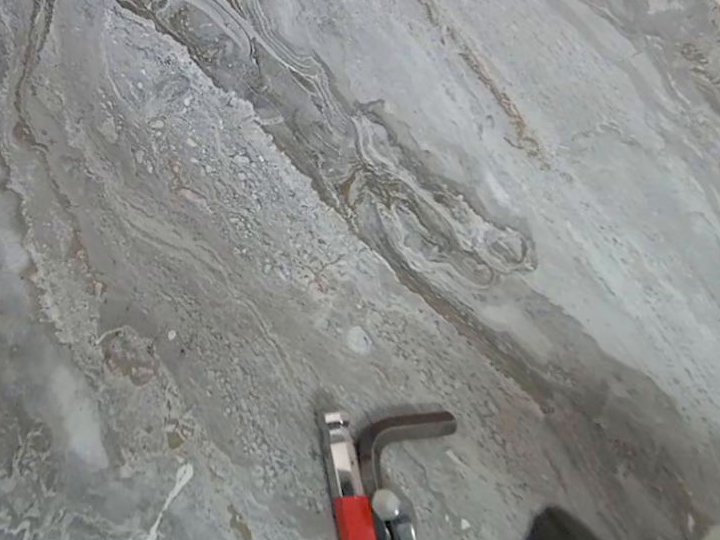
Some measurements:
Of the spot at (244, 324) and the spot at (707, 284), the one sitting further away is the spot at (707, 284).
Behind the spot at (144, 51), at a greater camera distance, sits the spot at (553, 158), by 11 centimetres.
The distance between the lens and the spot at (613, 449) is 33 centimetres.
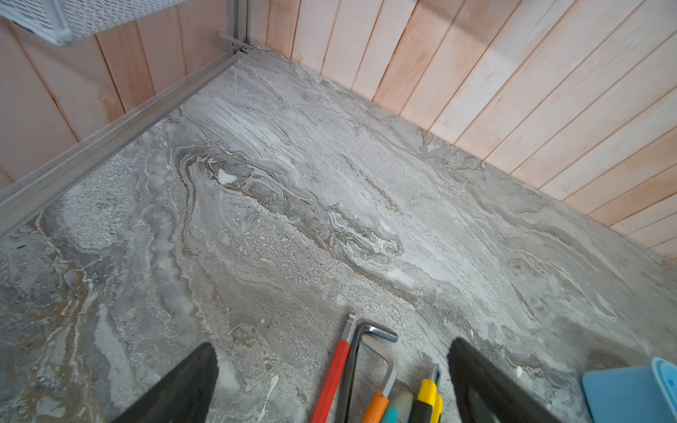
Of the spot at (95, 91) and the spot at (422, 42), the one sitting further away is the spot at (422, 42).
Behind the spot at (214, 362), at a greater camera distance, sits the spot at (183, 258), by 12 centimetres.
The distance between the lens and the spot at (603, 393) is 26 centimetres.
